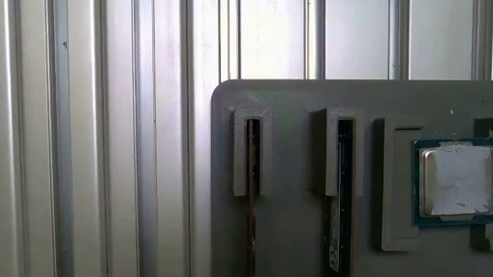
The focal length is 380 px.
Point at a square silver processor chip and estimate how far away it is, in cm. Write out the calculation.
Position in the image: (457, 170)
Edge pixels: (456, 142), (456, 218)
Size in pixels = 218 - 142 = 76 px
True size ≈ 3.2 cm
Depth = focal length × true size / size in pixels = 380 × 3.2 / 76 = 16.0 cm
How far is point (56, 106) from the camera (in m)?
0.177
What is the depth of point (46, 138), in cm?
17.7
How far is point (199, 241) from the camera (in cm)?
17.9
